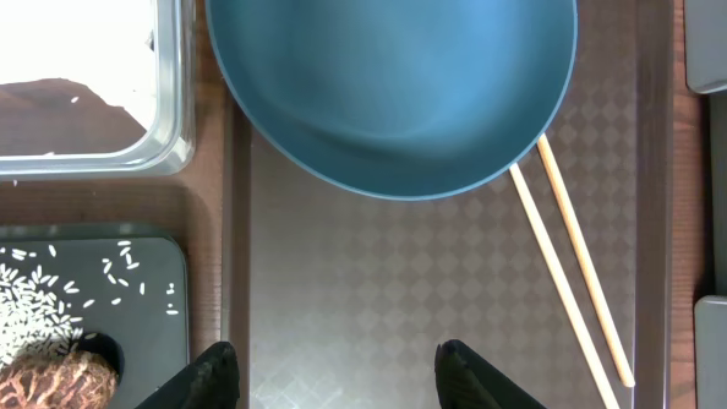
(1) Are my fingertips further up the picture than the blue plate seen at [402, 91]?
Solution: no
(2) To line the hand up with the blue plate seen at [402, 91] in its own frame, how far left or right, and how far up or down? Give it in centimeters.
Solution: 4.1 cm to the right, 3.5 cm up
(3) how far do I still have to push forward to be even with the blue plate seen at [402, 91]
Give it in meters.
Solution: 0.195 m
